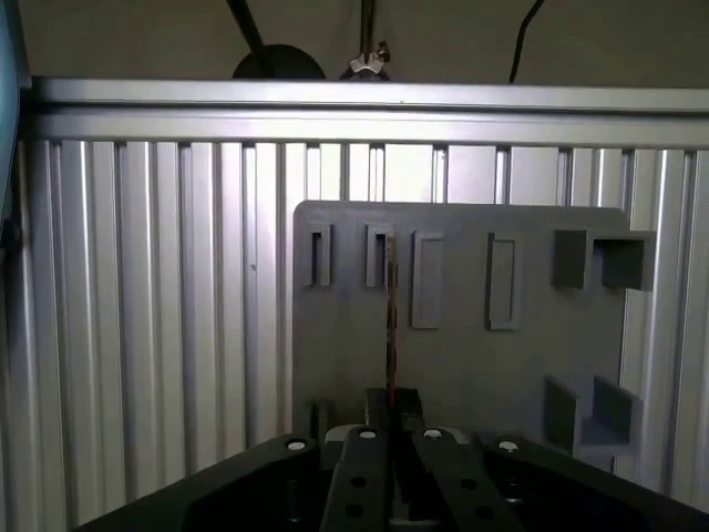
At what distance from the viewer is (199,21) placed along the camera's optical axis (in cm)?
108.8

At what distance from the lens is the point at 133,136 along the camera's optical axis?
267 millimetres

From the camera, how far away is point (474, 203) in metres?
0.272

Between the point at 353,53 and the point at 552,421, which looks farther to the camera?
the point at 353,53

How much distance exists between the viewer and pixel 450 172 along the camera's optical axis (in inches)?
10.67

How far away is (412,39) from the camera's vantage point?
105.9 cm

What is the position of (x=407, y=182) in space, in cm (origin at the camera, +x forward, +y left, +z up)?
(27.2, -3.2, 5.5)

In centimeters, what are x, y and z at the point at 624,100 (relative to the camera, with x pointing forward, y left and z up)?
(26.8, -16.7, 10.6)

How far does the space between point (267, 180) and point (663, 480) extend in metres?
0.327

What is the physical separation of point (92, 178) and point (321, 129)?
146 millimetres

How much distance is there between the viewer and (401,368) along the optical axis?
274mm

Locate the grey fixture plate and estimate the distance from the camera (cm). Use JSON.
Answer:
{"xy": [465, 367], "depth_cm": 27.4}

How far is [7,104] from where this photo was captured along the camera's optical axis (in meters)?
0.226

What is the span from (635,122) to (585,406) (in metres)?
0.182

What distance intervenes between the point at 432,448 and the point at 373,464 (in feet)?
0.059

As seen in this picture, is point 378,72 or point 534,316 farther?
point 378,72

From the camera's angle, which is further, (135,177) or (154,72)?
(154,72)

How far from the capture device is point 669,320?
28.1 cm
